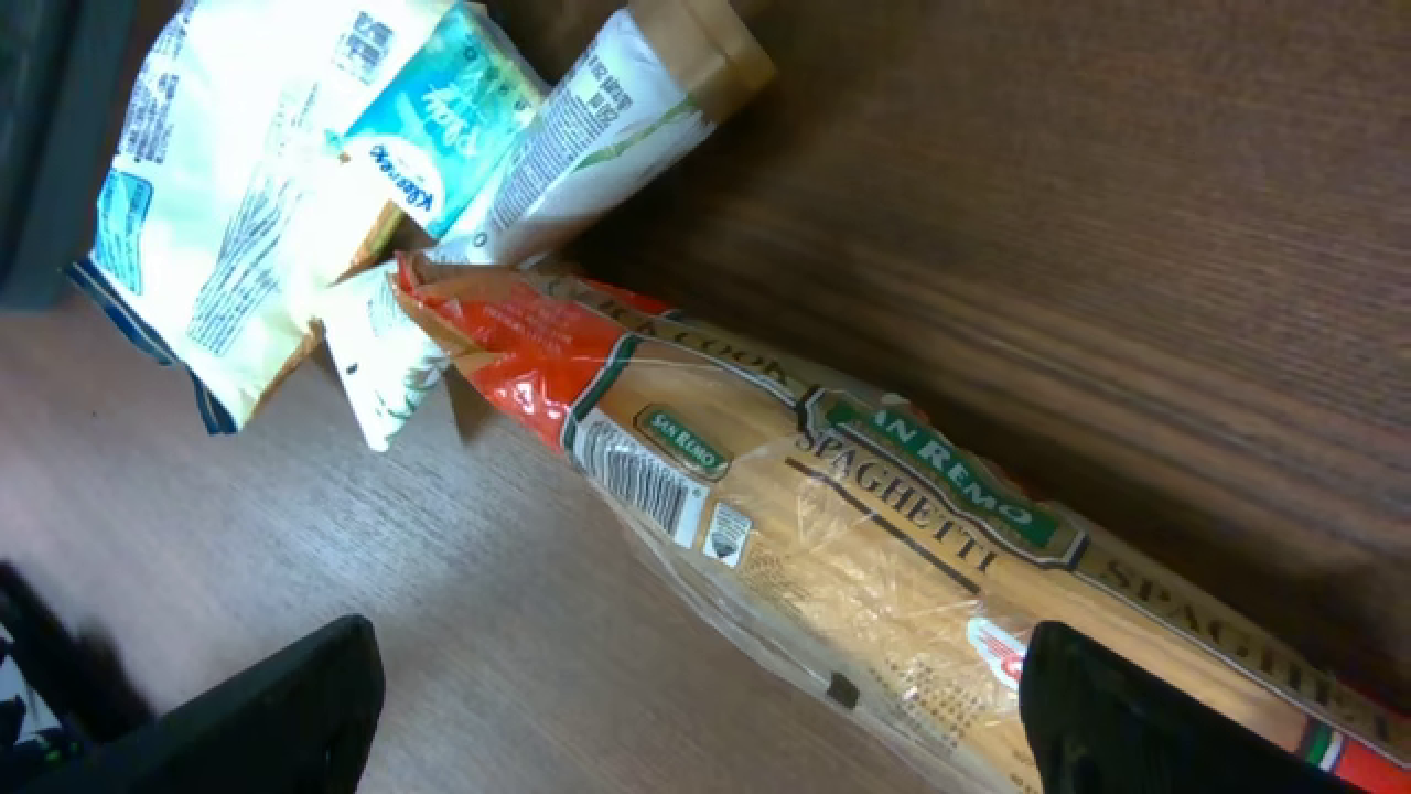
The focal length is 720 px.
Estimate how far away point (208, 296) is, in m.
0.308
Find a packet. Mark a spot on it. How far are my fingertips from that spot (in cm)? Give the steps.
Where the fingertips would meet: pixel (697, 657), depth ~ 9.5 cm
Packet: pixel (845, 541), depth ~ 17.0 cm
Ahead = object depth - fingertip depth = 17.0 - 9.5 = 7.5 cm
Right of the fingertips ~ 3.5 cm
Down from the fingertips ~ 0.0 cm
Total distance = sqrt(ahead**2 + right**2 + down**2) = sqrt(7.5**2 + 3.5**2 + 0.0**2) = 8.3 cm
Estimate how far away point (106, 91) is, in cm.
44.6
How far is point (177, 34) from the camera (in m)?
0.279
